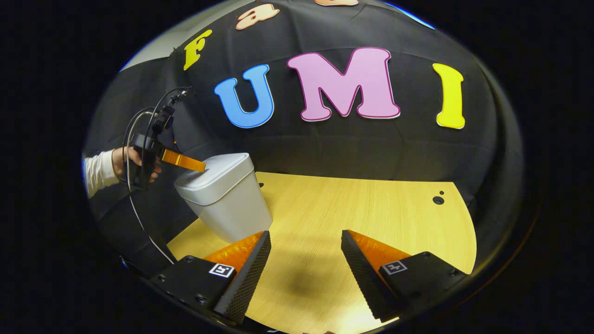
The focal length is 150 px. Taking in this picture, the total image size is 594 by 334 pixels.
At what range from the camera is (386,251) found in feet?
0.284

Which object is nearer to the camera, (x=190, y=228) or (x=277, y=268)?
(x=277, y=268)

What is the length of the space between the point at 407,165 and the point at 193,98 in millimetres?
1170

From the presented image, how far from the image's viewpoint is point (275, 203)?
0.615 metres

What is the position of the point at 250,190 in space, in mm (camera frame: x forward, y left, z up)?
(391, 131, -62)

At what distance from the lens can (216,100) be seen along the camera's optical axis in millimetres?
591

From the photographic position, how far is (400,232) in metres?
0.337

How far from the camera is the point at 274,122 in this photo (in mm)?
585

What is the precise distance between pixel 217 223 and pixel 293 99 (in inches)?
20.66

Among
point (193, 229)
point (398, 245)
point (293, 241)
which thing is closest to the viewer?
point (398, 245)

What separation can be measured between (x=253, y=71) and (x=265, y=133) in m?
0.327

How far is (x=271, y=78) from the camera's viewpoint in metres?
0.462

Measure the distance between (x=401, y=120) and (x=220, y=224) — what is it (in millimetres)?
653

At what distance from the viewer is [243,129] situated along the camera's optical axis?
2.174ft

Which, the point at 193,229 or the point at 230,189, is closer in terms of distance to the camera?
the point at 230,189

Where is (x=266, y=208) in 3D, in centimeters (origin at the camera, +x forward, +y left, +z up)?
(46.7, 10.6, -13.9)

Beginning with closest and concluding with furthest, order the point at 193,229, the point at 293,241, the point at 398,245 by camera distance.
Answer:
the point at 398,245 → the point at 293,241 → the point at 193,229

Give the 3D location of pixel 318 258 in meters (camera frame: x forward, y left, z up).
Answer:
(0.346, -0.056, -0.278)

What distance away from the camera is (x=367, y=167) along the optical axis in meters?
0.563

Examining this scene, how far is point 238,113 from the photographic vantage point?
1.975 ft

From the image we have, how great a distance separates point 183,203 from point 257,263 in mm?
1159

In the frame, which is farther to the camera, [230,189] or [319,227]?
[319,227]

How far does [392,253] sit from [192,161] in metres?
0.392
